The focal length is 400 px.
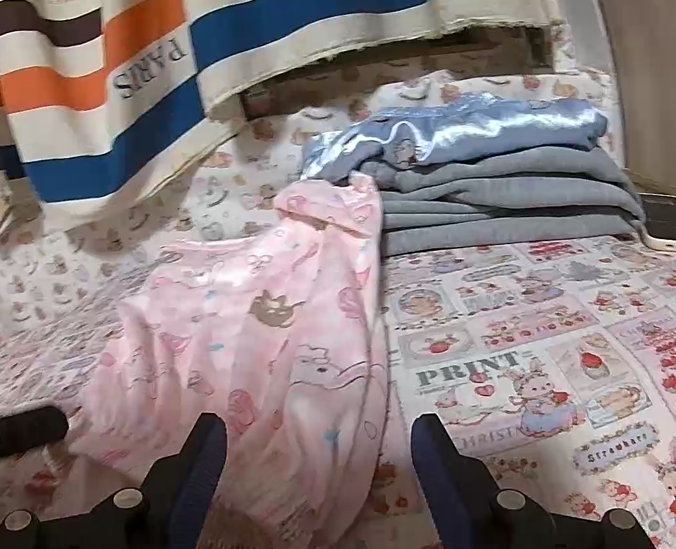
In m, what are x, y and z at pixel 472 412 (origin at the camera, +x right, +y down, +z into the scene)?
(0.059, 0.058, 0.159)

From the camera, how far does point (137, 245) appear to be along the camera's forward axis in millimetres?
561

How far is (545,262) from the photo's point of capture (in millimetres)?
267

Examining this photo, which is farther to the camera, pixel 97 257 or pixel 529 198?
pixel 97 257

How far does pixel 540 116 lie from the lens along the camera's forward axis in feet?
0.927

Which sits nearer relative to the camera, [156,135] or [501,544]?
[501,544]

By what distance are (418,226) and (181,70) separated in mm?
392

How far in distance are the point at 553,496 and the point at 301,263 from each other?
247 mm

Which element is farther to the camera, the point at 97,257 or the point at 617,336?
the point at 97,257

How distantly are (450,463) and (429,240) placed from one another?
0.855ft

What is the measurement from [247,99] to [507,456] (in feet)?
1.738

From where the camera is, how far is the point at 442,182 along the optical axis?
0.326m

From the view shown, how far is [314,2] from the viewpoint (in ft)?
1.266

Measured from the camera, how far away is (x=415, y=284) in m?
0.282

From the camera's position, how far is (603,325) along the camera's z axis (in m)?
0.186

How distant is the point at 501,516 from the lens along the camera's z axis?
0.064 meters

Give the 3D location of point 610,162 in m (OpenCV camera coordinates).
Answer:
(0.240, -0.106, 0.284)
